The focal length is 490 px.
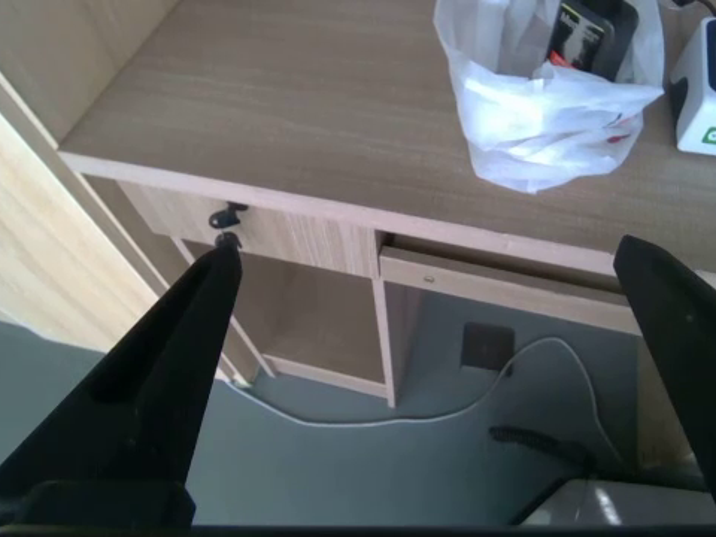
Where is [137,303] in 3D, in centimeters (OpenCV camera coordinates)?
(-34.9, 5.7, 78.7)

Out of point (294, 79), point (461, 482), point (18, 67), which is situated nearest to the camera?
point (18, 67)

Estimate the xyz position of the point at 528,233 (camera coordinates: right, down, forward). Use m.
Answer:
(0.145, -0.029, 0.410)

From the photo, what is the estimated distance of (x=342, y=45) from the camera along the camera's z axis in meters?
0.57

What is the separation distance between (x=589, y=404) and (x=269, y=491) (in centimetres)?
70.8

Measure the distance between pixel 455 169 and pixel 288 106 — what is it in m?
0.19

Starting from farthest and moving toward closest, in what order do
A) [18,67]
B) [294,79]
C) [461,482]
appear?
[461,482], [294,79], [18,67]

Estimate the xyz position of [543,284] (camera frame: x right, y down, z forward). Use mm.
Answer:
(196, 17, 506)

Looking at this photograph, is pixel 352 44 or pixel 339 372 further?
pixel 339 372

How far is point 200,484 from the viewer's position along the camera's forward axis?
1034mm

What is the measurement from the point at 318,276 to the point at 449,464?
1.621 feet

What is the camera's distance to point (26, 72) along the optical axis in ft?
1.51

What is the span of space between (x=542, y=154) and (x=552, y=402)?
80.5 centimetres

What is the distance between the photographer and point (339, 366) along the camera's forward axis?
1.01 m

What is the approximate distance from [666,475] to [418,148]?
0.84m

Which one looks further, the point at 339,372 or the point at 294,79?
the point at 339,372

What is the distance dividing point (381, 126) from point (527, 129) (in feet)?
0.52

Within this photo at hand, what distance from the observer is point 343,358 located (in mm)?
1013

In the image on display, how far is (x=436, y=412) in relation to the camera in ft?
3.46

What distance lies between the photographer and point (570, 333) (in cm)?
113.0

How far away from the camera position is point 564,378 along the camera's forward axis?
1.07m

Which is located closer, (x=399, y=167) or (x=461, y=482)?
(x=399, y=167)

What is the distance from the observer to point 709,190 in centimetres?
42.3
